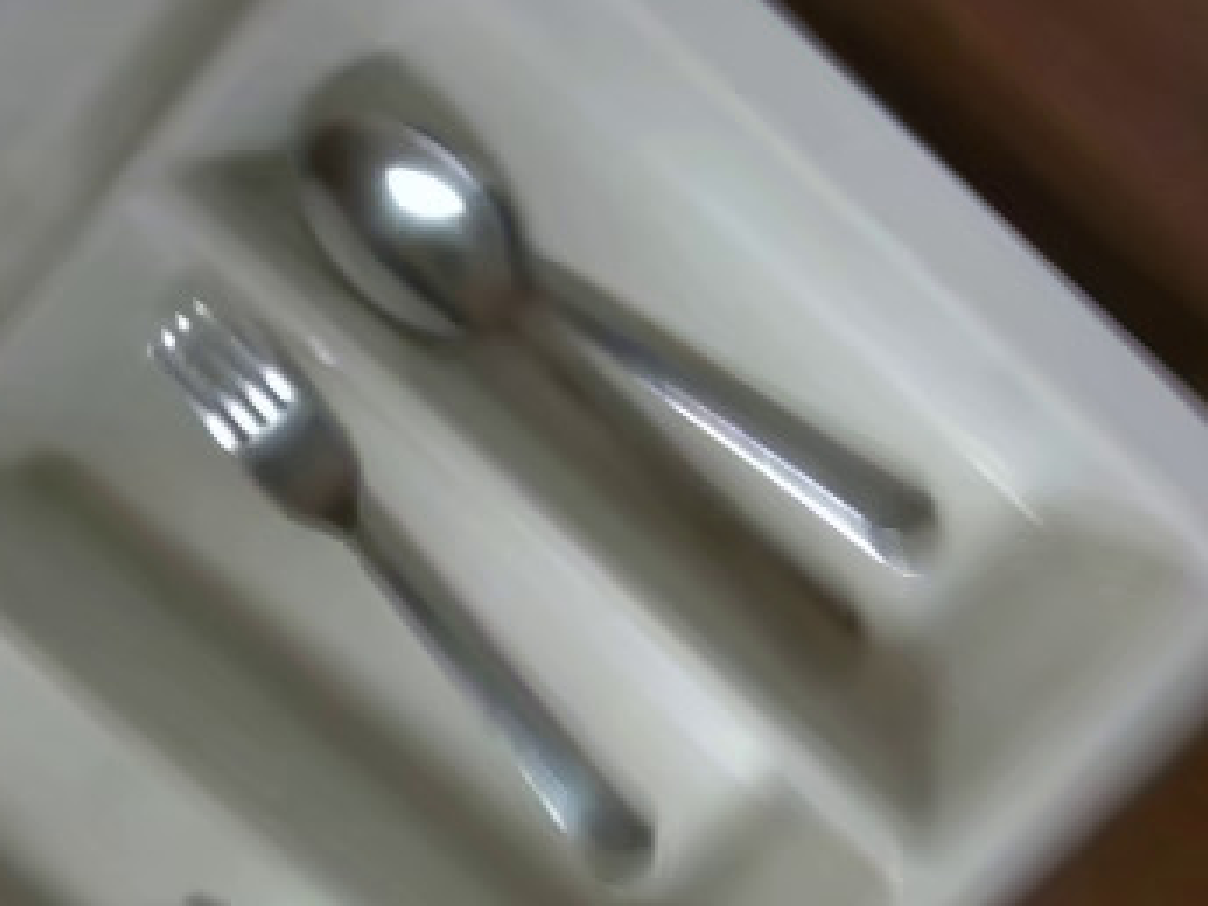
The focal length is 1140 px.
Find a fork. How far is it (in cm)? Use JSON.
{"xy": [257, 404], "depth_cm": 29.5}
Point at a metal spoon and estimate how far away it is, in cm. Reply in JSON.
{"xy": [407, 194], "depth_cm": 27.5}
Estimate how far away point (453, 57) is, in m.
0.280
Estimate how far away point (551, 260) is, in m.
0.295
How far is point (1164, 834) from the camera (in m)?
0.312
